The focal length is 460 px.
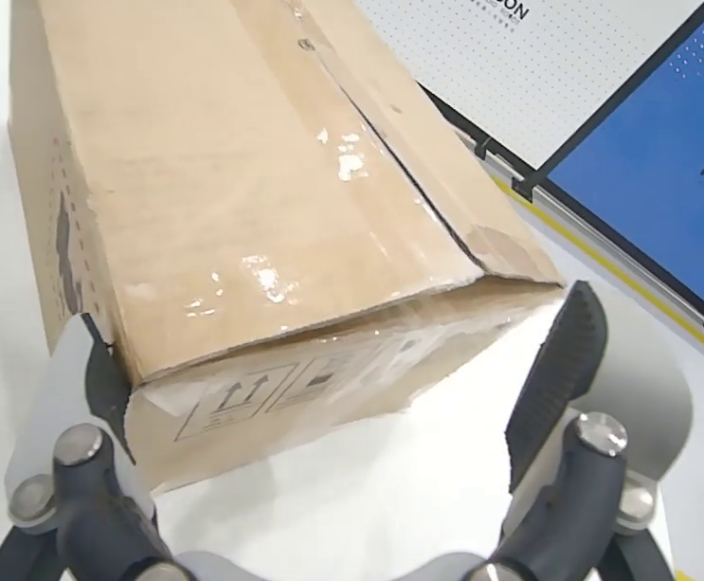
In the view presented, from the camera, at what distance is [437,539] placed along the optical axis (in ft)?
1.039

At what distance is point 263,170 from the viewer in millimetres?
166

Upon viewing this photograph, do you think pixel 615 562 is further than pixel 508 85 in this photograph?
No

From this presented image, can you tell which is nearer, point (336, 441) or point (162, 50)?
point (162, 50)

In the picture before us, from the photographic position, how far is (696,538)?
149.7 cm

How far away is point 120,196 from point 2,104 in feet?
0.993

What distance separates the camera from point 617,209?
238.8cm

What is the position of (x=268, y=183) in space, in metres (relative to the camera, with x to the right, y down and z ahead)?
(-0.031, -0.036, 0.164)

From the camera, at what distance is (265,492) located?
0.279 m

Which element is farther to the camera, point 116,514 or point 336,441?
point 336,441

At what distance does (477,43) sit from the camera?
82.18 inches

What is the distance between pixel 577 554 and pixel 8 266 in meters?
0.321

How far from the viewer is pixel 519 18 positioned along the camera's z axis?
1.970 m

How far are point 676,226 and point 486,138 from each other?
1087mm

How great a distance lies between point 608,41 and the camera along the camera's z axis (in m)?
1.919

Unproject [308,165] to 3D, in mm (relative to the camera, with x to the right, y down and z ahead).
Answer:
(-18, -46, 179)

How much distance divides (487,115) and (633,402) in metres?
2.466

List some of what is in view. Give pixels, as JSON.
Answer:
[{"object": "box", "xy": [210, 144]}]
